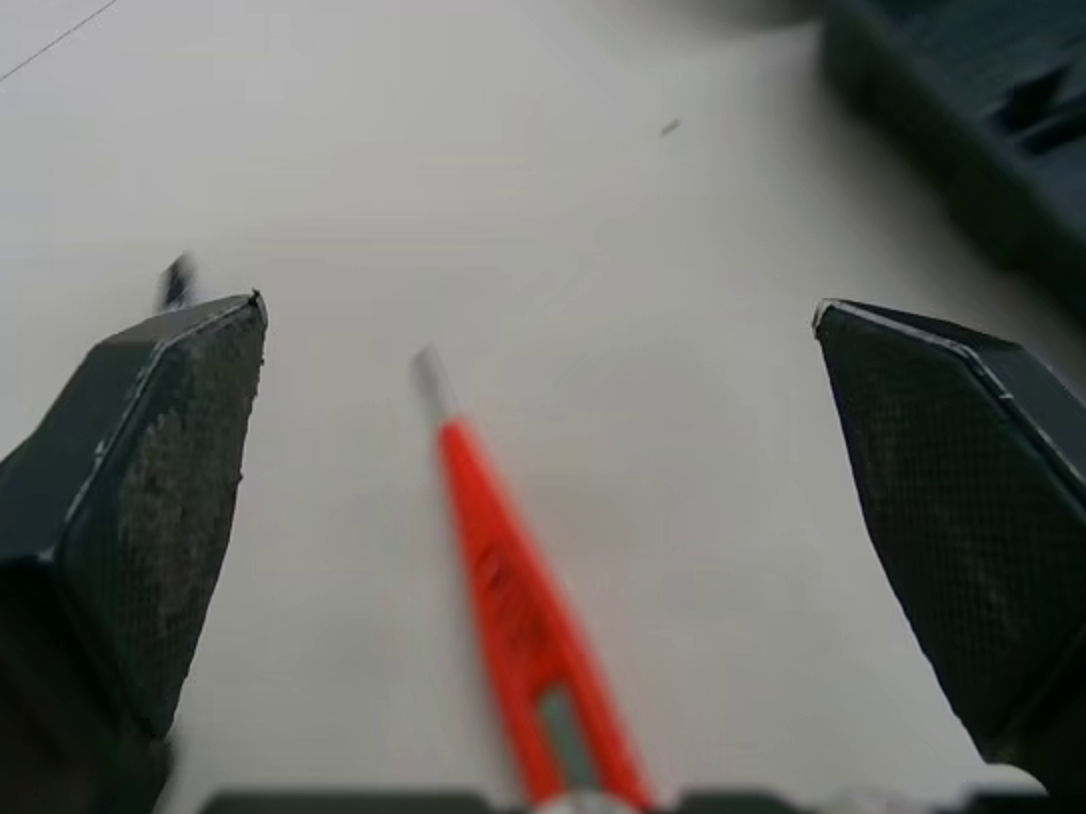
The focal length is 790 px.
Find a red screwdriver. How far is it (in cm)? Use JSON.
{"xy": [567, 735], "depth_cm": 12.8}
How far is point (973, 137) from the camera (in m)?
0.15
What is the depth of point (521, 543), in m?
0.15
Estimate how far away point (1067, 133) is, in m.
0.15
